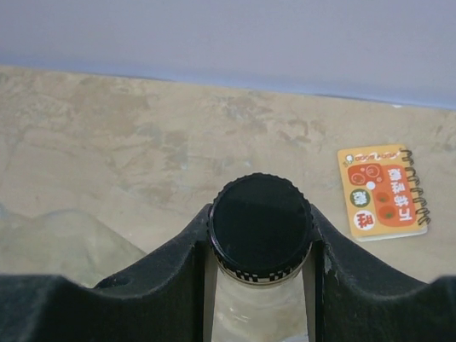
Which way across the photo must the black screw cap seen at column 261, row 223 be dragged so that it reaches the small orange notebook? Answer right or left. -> right
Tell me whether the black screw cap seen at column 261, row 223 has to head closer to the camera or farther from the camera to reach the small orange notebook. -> farther
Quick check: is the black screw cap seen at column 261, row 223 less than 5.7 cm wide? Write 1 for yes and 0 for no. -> 1
